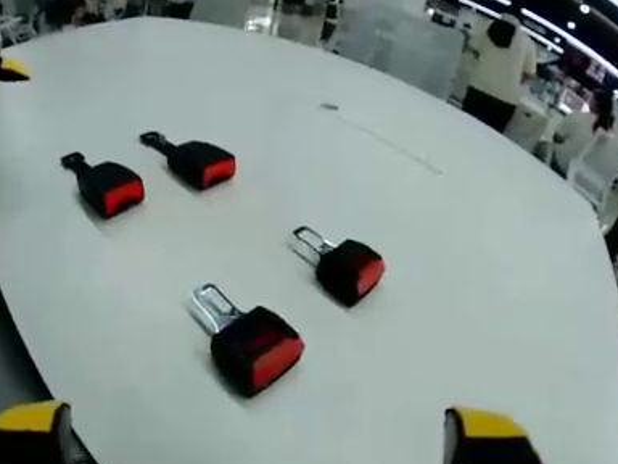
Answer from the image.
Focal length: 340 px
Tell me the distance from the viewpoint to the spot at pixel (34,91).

~0.517 m

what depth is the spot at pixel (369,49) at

~1.389 m

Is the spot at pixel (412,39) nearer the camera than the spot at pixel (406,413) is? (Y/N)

N

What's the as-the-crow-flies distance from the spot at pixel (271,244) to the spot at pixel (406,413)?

~0.189 m

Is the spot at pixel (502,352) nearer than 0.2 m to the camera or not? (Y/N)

N

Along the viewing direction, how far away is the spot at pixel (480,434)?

~0.081 m

